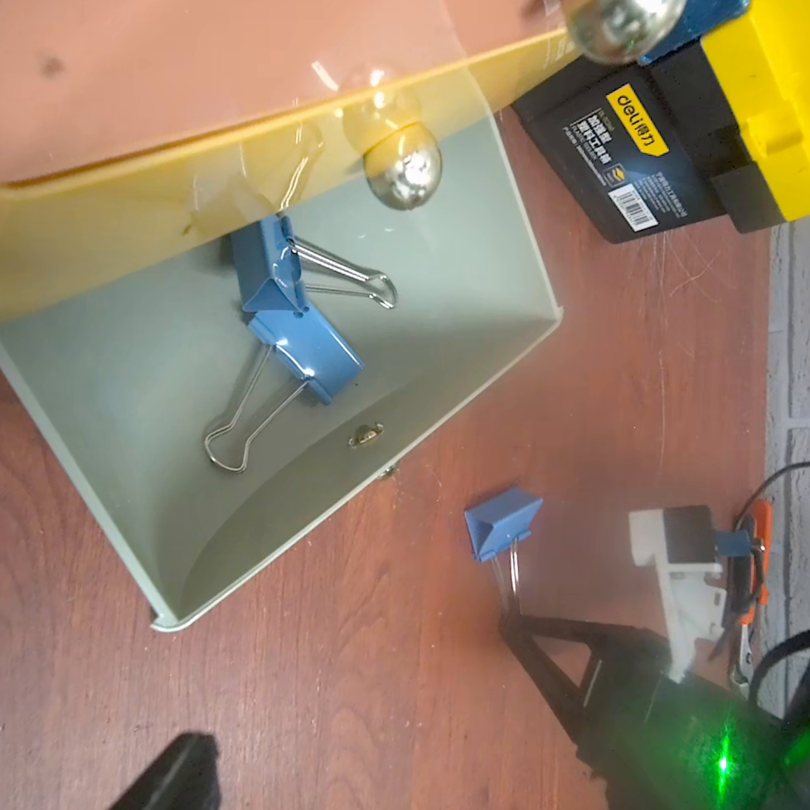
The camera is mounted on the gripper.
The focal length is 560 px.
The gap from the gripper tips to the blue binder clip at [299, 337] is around 19.0 centimeters.
